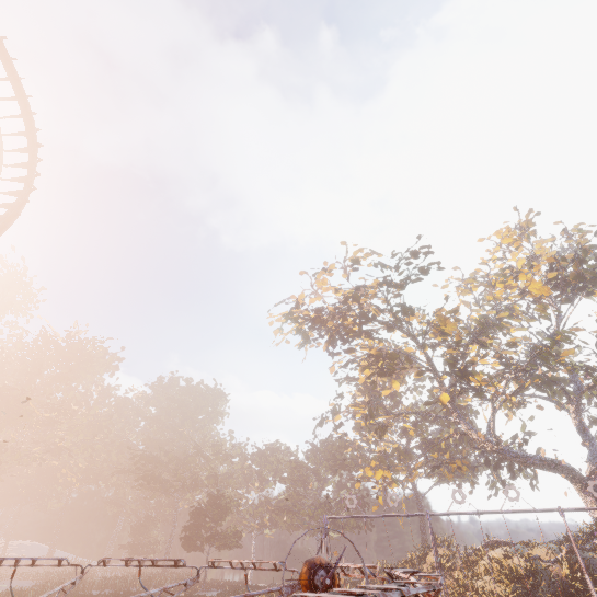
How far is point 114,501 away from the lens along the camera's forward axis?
67825 mm

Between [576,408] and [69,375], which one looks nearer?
[576,408]

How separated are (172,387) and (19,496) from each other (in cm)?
3405

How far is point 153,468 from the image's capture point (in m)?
54.4

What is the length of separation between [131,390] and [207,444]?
69.8 feet

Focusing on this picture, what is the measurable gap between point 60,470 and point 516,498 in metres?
75.6

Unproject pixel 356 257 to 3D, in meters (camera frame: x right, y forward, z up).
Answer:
(4.90, 30.19, 3.60)

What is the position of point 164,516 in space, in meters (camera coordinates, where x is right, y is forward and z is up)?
(-26.63, 70.97, -42.74)

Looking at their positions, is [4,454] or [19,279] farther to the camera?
[19,279]

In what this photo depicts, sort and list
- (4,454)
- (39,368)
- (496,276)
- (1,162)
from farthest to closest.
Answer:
(39,368)
(4,454)
(496,276)
(1,162)

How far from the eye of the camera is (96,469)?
67943mm

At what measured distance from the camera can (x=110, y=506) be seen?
2847 inches

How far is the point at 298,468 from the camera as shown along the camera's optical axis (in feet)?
196

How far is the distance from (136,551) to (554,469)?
2215 inches

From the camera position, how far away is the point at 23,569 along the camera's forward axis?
5830cm

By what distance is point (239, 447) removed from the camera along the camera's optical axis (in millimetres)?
59442

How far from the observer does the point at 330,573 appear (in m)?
4.23

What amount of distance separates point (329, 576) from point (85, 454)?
70.4 m

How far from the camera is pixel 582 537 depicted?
27.8 m

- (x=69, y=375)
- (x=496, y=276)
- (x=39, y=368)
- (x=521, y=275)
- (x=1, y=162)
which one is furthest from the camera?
(x=69, y=375)

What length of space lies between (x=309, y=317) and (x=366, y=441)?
2892 centimetres

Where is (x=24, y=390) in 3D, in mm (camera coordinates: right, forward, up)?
(-38843, 48866, -12840)

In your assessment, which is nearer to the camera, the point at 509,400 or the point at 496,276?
the point at 496,276
